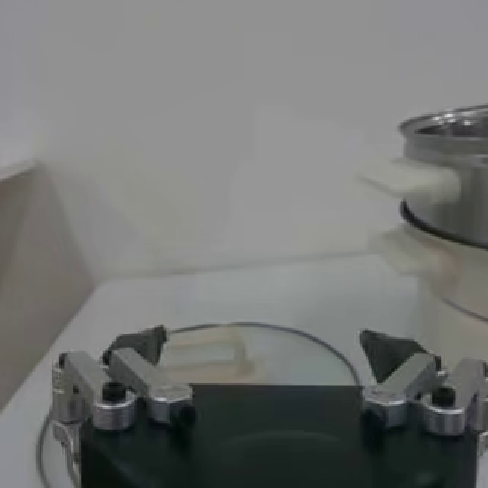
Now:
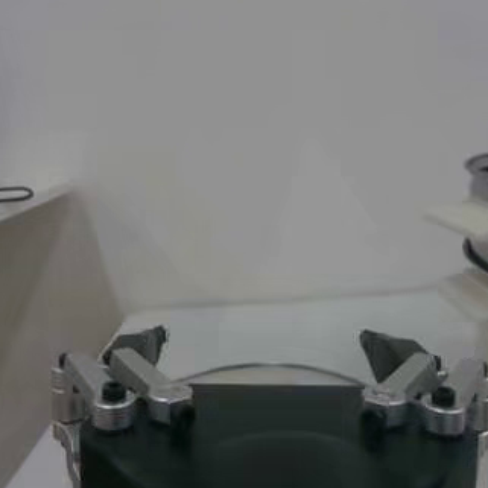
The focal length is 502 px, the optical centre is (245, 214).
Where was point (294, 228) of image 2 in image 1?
[256, 196]
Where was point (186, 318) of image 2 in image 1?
[154, 286]
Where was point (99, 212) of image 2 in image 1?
[66, 186]
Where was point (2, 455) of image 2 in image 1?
out of view
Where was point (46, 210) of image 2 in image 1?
[12, 185]
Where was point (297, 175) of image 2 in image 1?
[257, 144]
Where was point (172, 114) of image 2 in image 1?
[133, 88]
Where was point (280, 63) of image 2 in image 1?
[237, 33]
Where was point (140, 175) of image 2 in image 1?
[105, 149]
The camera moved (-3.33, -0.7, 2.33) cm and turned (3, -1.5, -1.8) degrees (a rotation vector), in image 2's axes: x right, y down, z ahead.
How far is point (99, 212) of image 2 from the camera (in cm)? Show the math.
In image 1: (66, 186)
Lens distortion: small
Corrected for the turn = (66, 186) rotated by (-3, 1.5, 1.8) degrees = (82, 207)
Shift in x = 82 - 99 = -17 px
Pixels from centre = 82 - 245 = -163 px
Depth = (focal length × move right - pixels from centre × move ahead) / shift = (502 × (-3.33) - (-163) × 2.33) / (-17) = (-1671.66 - (-379.79)) / (-17) = -1291.87 / (-17) = 76.0 cm
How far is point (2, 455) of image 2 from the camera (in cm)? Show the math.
In image 1: out of view, so can't triangulate
Depth ≈ 84.7 cm
